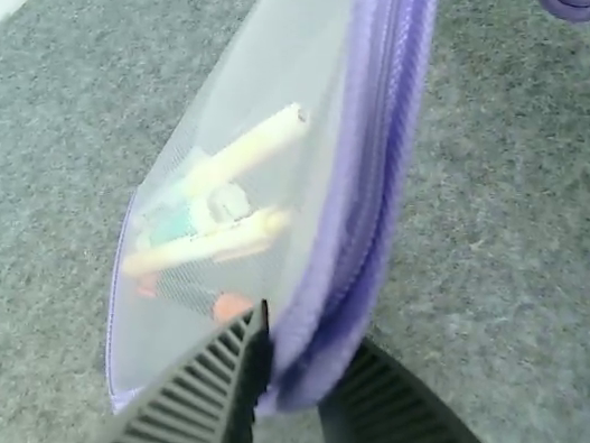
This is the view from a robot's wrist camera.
Q: ok so the spot at x=567, y=40 and the spot at x=400, y=160, which one is further away from the camera in this shot
A: The spot at x=567, y=40.
Q: Tell me the distance from the camera to the spot at x=462, y=210. No need to be exact.
A: 10 inches.
Q: Which is further into the scene, the spot at x=508, y=20 or the spot at x=496, y=273?
A: The spot at x=508, y=20.
Q: Find the depth of the spot at x=409, y=112. No need to be exact.
A: 4 inches.
Q: The spot at x=15, y=184 closer than 17 inches to the lens?
A: Yes.
Q: Tell me how far it is between the spot at x=400, y=160 and the spot at x=15, y=184. No need to be exact.
A: 12 inches.
